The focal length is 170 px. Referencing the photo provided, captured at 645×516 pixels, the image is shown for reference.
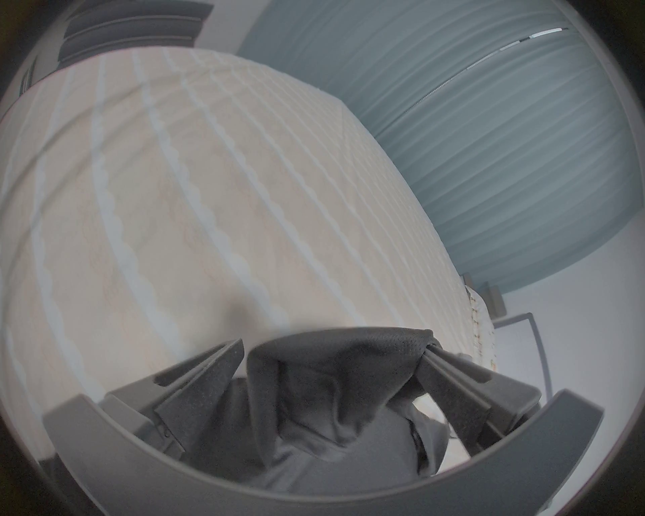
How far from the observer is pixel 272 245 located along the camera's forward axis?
0.174 meters

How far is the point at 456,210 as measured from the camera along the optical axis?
1.028 m

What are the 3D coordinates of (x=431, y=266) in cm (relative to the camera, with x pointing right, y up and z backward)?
(37.1, -3.0, -53.2)

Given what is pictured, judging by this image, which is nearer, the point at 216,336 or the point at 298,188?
the point at 216,336

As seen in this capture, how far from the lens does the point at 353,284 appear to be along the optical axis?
0.756 ft

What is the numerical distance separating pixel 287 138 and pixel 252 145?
8.7cm

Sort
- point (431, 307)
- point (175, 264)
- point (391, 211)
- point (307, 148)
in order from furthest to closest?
point (391, 211) > point (431, 307) > point (307, 148) > point (175, 264)

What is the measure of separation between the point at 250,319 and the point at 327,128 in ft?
1.677

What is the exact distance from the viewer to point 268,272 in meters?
0.160

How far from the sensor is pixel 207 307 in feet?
0.377

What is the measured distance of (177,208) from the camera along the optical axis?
0.122 metres

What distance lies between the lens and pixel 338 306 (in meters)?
0.197

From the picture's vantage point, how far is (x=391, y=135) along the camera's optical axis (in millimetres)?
972

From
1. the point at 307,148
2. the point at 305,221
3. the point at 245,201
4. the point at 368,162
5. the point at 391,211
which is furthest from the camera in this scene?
the point at 368,162

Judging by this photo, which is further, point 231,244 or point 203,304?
point 231,244

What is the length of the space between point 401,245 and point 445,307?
0.308 metres

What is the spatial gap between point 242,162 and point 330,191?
0.482 ft

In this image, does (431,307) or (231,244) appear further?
(431,307)

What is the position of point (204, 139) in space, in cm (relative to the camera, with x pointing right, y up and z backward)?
(-13.9, 14.0, -15.8)

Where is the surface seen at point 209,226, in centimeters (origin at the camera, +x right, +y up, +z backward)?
(-9.9, 2.7, -13.7)

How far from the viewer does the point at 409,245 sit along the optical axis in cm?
44.5

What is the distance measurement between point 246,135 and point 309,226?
0.540ft

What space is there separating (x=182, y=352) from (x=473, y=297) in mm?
1418
